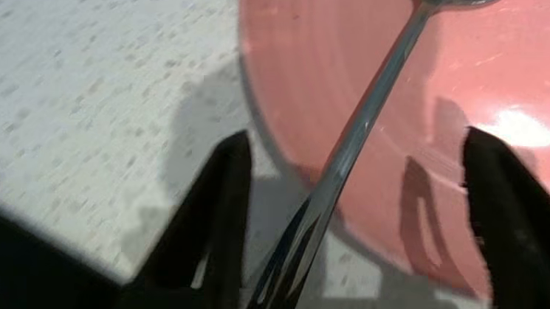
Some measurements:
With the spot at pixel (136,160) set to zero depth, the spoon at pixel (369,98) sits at -1in.
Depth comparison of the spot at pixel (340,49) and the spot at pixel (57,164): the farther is the spot at pixel (57,164).
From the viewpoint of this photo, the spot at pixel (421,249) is 6in away.
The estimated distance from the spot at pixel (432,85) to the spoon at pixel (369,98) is 1in.
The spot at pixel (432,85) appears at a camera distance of 6in.
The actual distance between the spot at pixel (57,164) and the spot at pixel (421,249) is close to 6in.
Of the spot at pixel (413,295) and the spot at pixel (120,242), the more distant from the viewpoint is the spot at pixel (120,242).
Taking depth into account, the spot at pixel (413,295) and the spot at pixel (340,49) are 4in apart.
